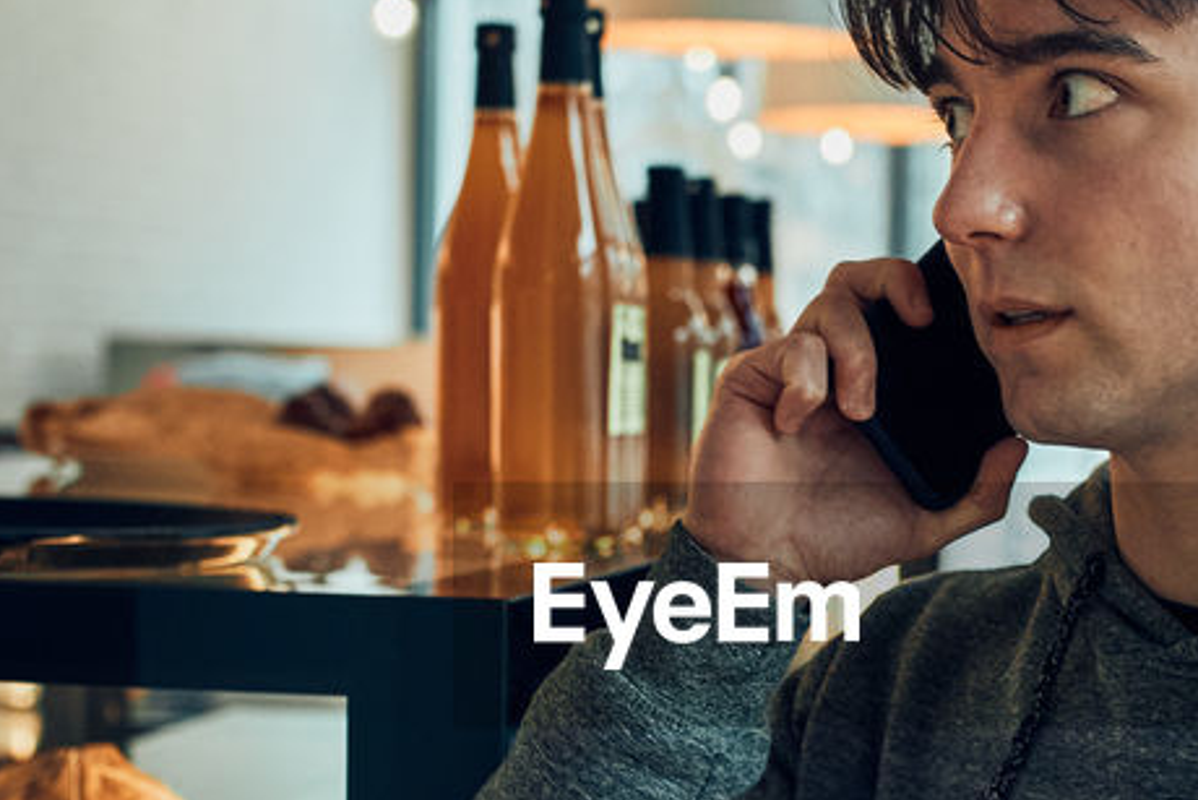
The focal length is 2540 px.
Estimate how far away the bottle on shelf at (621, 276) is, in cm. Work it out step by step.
Endpoints: (604, 17), (627, 548)
Physical size ≈ 29.4 cm
Apparent size = √((627 - 604)² + (548 - 17)²) = 531 px
Distance = focal length · physical size / apparent size = 2540 · 29.4 / 531 = 140.6 cm
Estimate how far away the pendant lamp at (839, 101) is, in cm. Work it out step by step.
Endpoints: (759, 110), (942, 130)
Physical size ≈ 24.9 cm
Apparent size = √((942 - 759)² + (130 - 110)²) = 184 px
Distance = focal length · physical size / apparent size = 2540 · 24.9 / 184 = 343.7 cm
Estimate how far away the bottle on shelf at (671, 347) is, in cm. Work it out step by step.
Endpoints: (671, 165), (679, 511)
Physical size ≈ 20.6 cm
Apparent size = √((679 - 671)² + (511 - 165)²) = 346 px
Distance = focal length · physical size / apparent size = 2540 · 20.6 / 346 = 151.2 cm
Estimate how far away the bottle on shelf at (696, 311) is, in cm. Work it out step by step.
Endpoints: (665, 164), (672, 498)
Physical size ≈ 20.2 cm
Apparent size = √((672 - 665)² + (498 - 164)²) = 334 px
Distance = focal length · physical size / apparent size = 2540 · 20.2 / 334 = 153.6 cm
